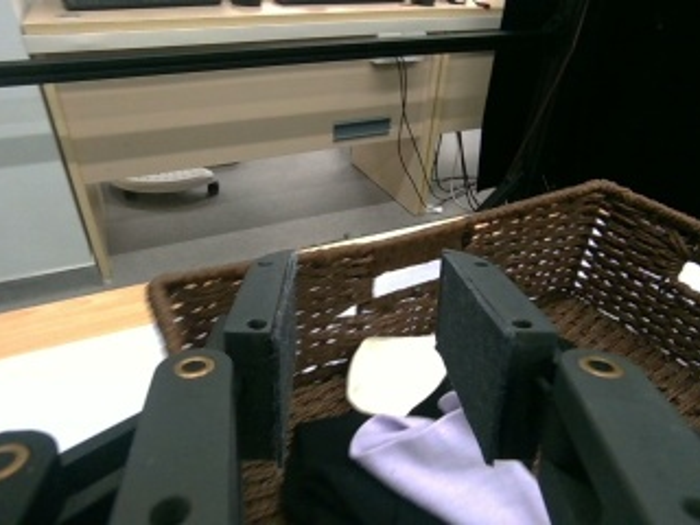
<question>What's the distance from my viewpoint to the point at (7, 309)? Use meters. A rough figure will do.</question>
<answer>1.30</answer>
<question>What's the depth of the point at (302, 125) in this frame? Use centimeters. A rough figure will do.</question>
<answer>152</answer>
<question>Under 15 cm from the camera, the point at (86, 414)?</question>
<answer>No</answer>
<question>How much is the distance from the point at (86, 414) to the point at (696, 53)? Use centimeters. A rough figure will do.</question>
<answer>152</answer>
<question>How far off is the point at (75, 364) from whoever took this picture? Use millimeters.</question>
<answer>372</answer>
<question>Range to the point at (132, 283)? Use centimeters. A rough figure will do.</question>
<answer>146</answer>
